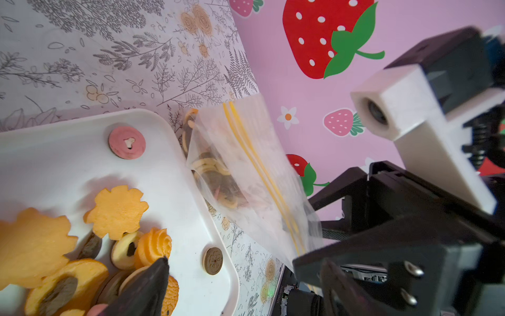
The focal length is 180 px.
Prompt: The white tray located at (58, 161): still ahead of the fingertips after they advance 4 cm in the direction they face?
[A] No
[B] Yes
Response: B

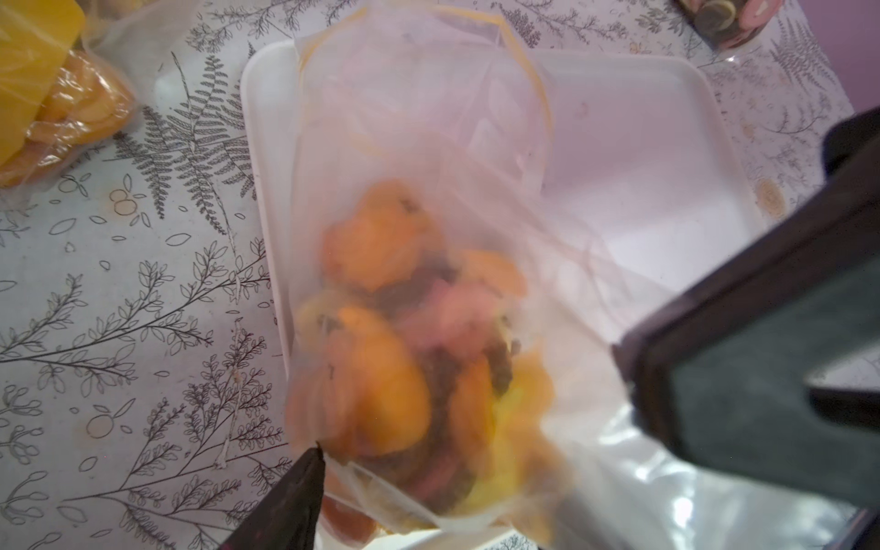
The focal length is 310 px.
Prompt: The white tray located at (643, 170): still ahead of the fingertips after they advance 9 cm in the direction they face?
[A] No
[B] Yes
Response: B

